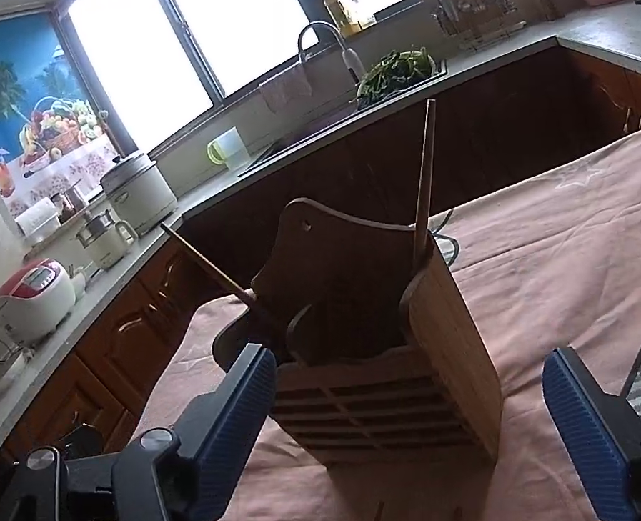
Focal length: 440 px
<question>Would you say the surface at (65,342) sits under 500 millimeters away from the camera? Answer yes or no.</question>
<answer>no</answer>
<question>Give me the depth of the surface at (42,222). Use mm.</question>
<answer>roughly 1636 millimeters</answer>
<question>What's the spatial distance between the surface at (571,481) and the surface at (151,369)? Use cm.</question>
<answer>roughly 129.9 centimeters</answer>
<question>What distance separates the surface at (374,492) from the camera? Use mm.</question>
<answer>roughly 279 millimeters</answer>
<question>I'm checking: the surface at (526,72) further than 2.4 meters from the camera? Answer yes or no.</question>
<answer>no</answer>
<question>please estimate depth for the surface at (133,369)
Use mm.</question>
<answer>roughly 1230 millimeters</answer>
